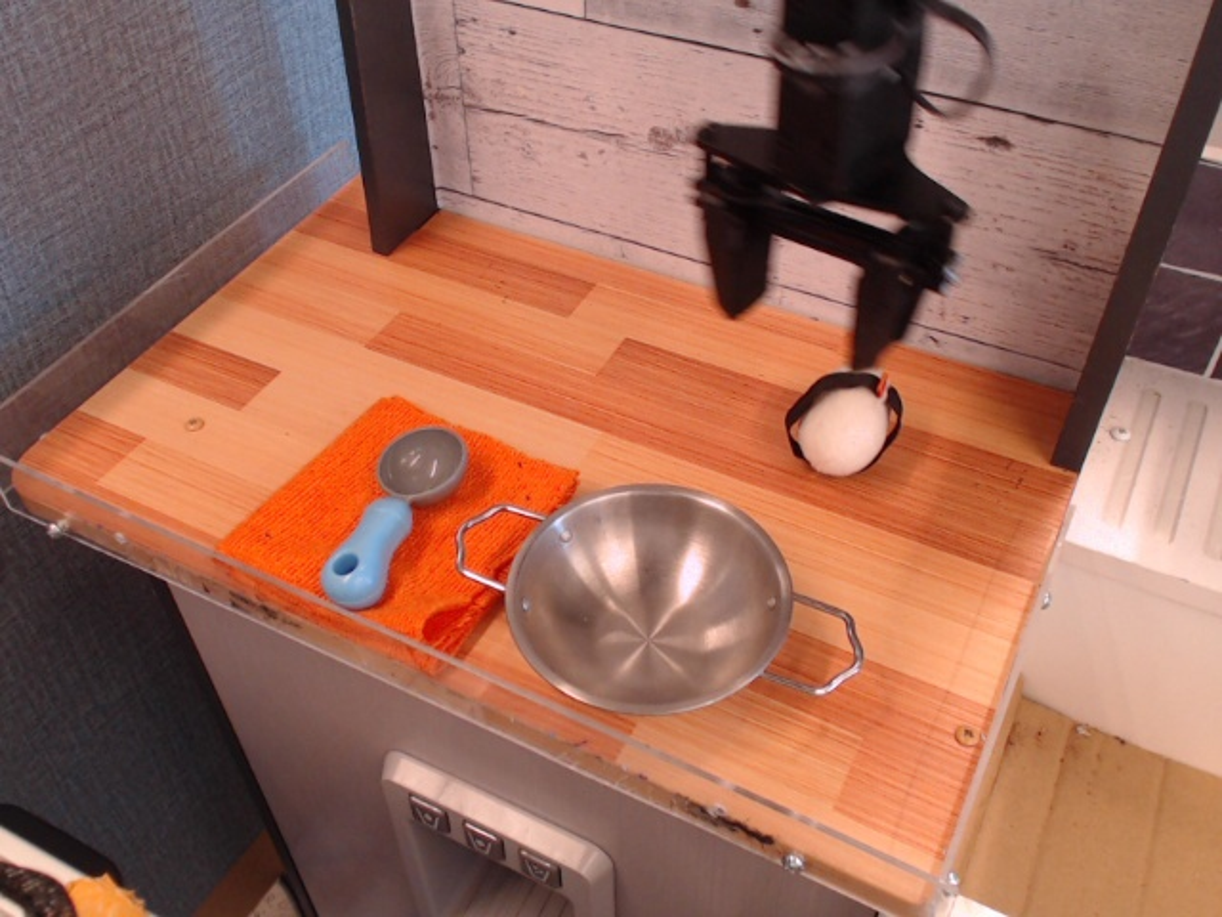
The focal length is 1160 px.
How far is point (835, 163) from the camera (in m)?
0.37
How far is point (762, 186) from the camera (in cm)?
41.9
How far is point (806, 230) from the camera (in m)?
0.41
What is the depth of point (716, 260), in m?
0.43
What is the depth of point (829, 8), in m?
0.34
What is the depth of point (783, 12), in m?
0.35
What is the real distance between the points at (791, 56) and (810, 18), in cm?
1.2
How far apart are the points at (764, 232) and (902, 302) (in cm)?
6.9
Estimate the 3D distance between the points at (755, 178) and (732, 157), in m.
0.02
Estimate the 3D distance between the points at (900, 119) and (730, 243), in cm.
7.1
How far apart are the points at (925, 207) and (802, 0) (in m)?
0.08
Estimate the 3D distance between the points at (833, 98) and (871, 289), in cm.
6.6
